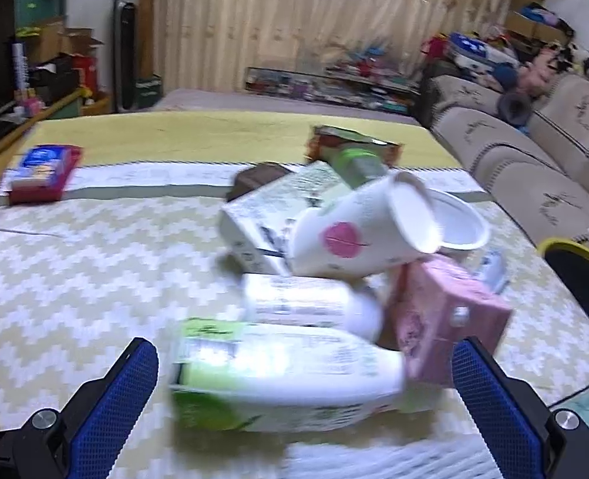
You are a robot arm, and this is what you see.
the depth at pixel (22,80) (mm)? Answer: 1379 mm
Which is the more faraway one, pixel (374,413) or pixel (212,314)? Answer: pixel (212,314)
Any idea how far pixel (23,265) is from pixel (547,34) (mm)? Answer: 2895 mm
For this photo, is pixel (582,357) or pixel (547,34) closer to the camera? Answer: pixel (582,357)
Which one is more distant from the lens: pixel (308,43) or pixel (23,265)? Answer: pixel (308,43)
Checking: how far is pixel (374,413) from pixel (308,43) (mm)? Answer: 2978 mm
